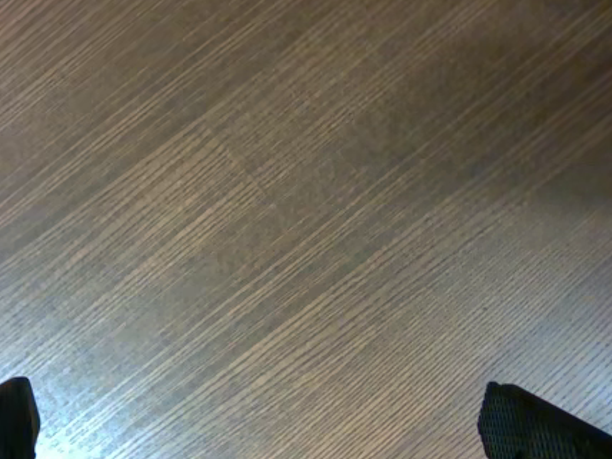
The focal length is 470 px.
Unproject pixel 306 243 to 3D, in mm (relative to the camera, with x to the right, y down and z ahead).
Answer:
(0, 8, 252)

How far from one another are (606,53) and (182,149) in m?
0.24

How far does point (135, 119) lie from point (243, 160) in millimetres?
67

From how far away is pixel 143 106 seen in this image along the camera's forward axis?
0.26m

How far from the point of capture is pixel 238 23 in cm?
26.0

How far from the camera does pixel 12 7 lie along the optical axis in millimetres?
260

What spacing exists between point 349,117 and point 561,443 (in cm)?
20.6

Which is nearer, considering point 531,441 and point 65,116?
point 531,441

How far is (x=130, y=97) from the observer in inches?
10.12

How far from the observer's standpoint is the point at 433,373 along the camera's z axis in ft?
0.82

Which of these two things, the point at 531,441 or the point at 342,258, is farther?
the point at 342,258

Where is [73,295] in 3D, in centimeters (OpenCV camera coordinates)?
(-13.0, 3.7, 25.0)

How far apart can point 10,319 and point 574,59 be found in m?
0.34

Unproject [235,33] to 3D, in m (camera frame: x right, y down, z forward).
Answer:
(-0.040, -0.111, 0.260)

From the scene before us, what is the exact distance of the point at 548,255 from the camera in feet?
0.83

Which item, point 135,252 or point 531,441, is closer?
point 531,441

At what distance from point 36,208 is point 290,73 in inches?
6.43

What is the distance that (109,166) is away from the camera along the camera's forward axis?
10.02 inches

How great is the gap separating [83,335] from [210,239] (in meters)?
0.09

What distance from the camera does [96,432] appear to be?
0.24 m

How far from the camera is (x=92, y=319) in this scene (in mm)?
249
